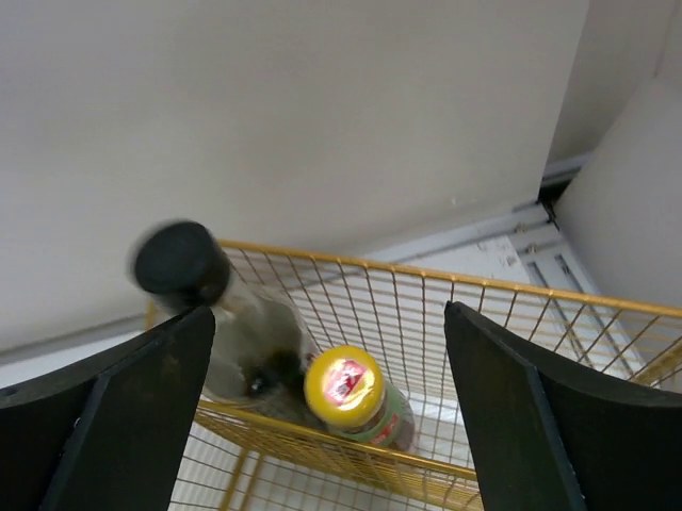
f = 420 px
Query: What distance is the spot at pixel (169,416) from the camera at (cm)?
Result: Approximately 11.4 centimetres.
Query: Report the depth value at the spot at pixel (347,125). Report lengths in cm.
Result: Approximately 36.0 centimetres.
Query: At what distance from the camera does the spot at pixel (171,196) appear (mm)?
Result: Approximately 380 millimetres.
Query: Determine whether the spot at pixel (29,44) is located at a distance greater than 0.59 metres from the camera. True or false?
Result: False.
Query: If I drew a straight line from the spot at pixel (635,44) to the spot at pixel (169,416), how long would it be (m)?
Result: Approximately 0.483 metres.
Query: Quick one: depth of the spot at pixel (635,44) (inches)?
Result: Approximately 15.2 inches.
